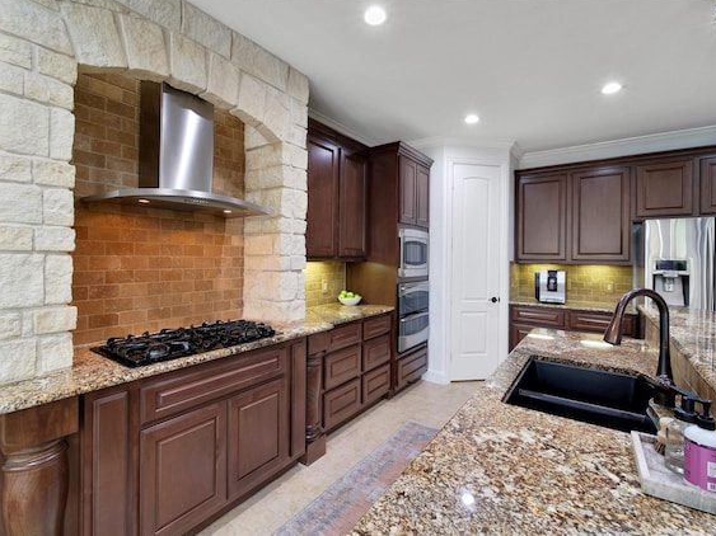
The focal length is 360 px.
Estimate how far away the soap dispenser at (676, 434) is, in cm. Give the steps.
Edges: (689, 394), (670, 470)
Physical span ≈ 17.3 cm
Apparent span = √((689 - 670)² + (470 - 394)²) = 78 px
Distance = focal length × physical span / apparent span = 360 × 17.3 / 78 = 79.8 cm
